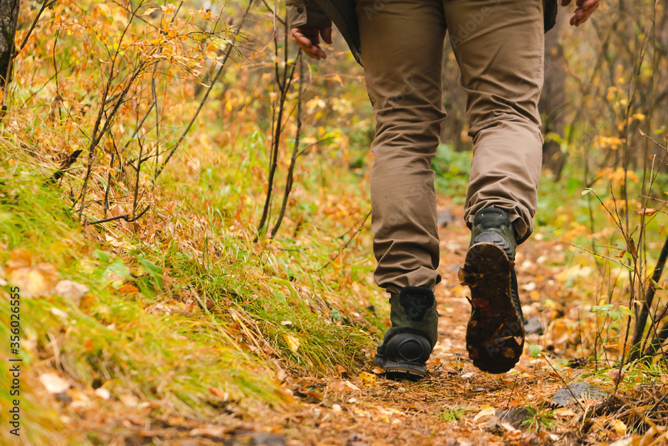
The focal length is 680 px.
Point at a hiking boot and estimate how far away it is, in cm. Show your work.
Location: (492, 294)
Endpoints: (489, 208), (496, 372)
Span in the image = √((496 − 489)² + (372 − 208)²) = 164 px
True span ≈ 30.7 cm
Depth = focal length × true span / span in the image = 680 × 30.7 / 164 = 127.3 cm
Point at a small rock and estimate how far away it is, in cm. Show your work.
Location: (577, 392)
Endpoints: (550, 398), (604, 390)
Span in the image = √((604 − 550)² + (398 − 390)²) = 55 px
True span ≈ 10.2 cm
Depth = focal length × true span / span in the image = 680 × 10.2 / 55 = 126.1 cm
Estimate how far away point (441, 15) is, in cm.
152.3
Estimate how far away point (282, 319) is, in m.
1.447
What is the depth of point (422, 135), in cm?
151.4
